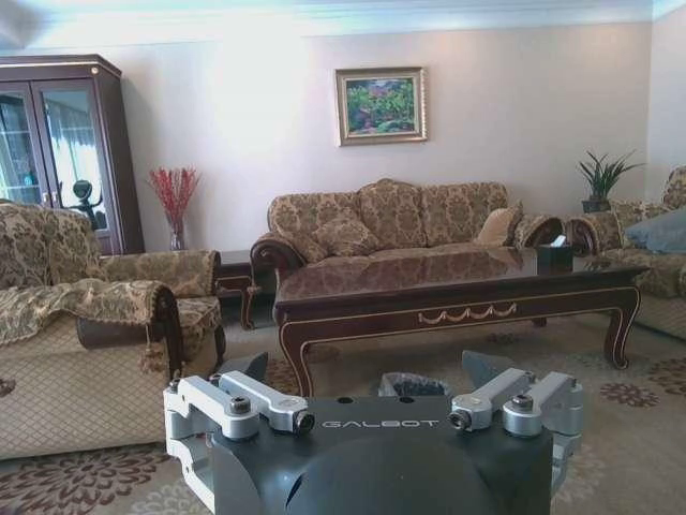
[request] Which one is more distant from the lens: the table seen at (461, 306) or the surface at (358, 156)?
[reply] That's the surface at (358, 156).
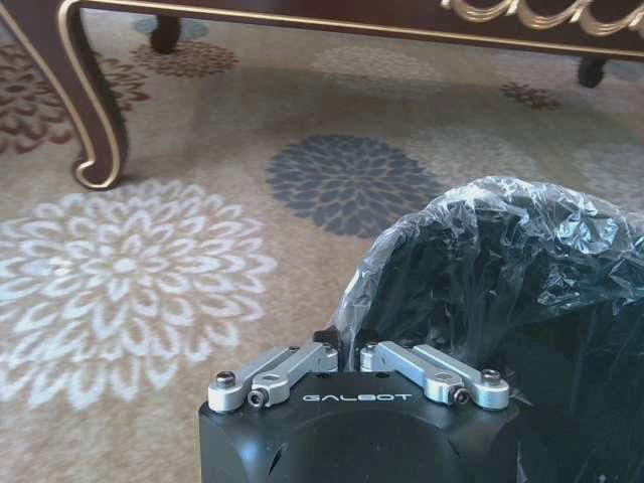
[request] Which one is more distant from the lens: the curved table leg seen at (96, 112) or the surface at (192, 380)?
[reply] That's the curved table leg seen at (96, 112).
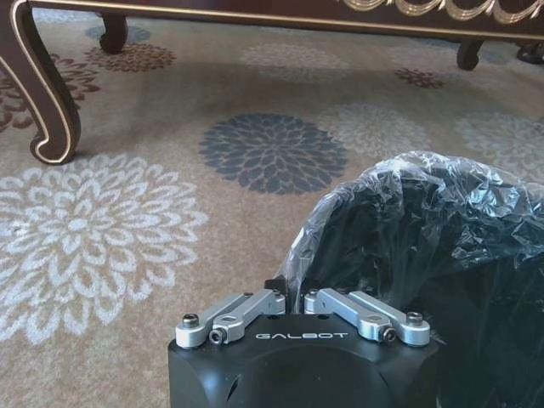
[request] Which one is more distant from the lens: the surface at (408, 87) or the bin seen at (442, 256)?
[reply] That's the surface at (408, 87).
